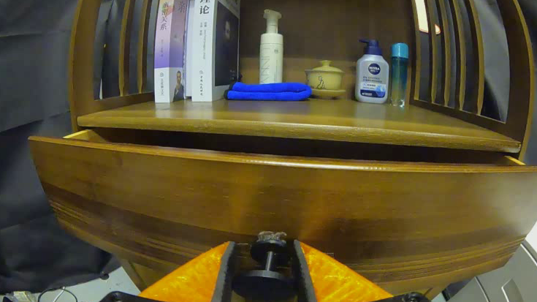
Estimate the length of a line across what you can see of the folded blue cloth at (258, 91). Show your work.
Actual span ≈ 13.4 cm
Edge pixels: (227, 91), (310, 92)
Span in pixels = sqrt((310 - 227)^2 + (92 - 91)^2) = 83 px
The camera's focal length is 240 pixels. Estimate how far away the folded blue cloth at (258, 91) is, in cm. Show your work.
Distance from the camera = focal length * actual span / span in pixels = 240 * 13.4 / 83 = 38.7 cm
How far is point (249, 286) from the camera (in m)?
0.104
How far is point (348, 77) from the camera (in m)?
0.480
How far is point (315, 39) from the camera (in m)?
0.468
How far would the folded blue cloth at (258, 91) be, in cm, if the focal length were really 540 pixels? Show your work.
Distance from the camera = focal length * actual span / span in pixels = 540 * 13.4 / 83 = 87.2 cm
